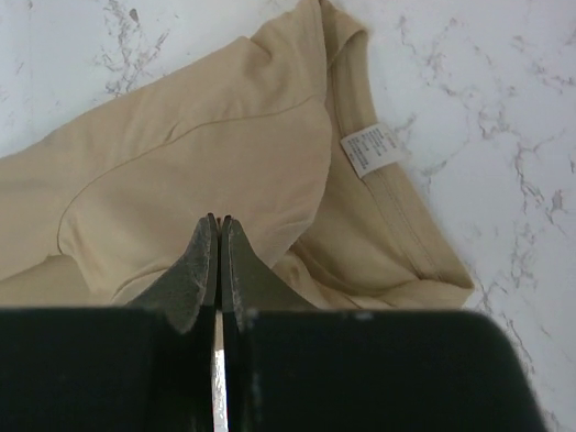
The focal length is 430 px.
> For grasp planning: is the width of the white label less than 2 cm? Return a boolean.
False
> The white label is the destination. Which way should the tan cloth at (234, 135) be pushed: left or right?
Right
